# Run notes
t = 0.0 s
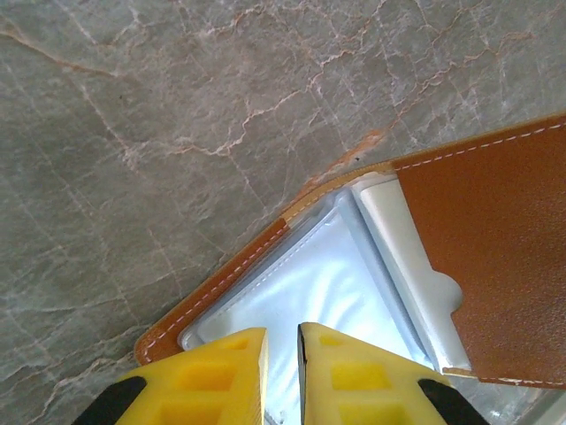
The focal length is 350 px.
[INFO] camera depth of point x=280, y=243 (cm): 11.2
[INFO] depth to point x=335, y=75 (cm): 11.9
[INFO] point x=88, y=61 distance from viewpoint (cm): 8.4
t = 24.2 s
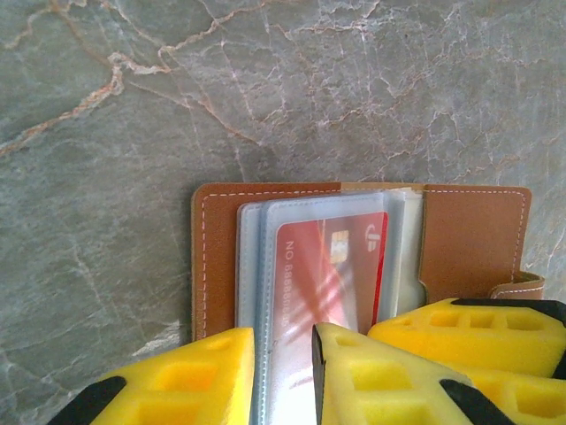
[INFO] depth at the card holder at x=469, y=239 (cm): 15.3
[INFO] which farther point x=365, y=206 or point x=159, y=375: point x=365, y=206
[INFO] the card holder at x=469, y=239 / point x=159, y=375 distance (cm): 13.9
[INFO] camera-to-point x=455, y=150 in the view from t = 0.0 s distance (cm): 10.1
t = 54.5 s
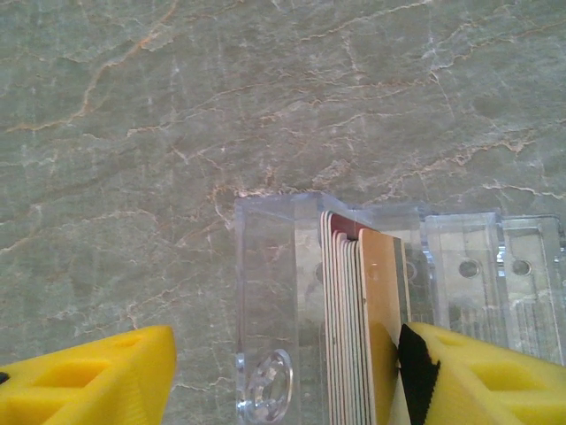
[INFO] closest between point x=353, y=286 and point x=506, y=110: point x=353, y=286
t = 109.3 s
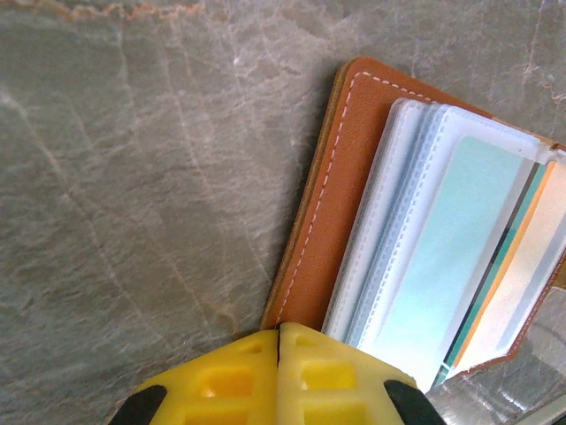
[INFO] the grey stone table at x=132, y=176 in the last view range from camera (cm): 6.2
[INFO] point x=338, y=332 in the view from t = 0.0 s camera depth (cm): 8.3
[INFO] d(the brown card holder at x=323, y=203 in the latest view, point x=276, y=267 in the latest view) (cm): 2.0
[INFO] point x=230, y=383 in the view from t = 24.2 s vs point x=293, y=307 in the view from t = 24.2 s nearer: point x=230, y=383 in the view from t = 24.2 s
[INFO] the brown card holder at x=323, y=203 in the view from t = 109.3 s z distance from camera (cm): 8.0
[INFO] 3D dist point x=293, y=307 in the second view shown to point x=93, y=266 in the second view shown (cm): 5.8
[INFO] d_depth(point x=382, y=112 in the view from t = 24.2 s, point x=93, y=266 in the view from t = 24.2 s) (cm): 5.2
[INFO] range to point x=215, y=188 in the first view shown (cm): 10.3
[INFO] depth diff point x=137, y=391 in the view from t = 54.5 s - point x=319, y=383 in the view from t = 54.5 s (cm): -9.6
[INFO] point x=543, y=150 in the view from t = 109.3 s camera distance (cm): 10.3
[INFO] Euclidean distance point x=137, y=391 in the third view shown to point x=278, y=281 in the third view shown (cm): 11.5
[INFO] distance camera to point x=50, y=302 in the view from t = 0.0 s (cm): 8.6
